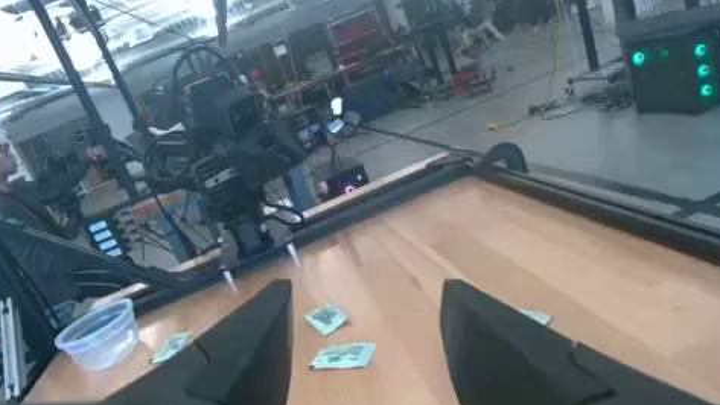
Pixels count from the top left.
depth from camera for the point at column 554, row 314
Report lengths in feet. Answer in JSON.

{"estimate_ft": 1.3}

Say the depth of the point at column 518, row 384. Report lengths in feet. Answer in JSON.

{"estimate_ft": 0.2}

Which is closest to the camera between the point at column 347, row 46 and the point at column 576, row 2? Answer in JSON.

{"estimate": "point at column 576, row 2"}

What distance separates the point at column 159, row 232 from the camera, in feet? Answer in JSON.

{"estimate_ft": 6.5}

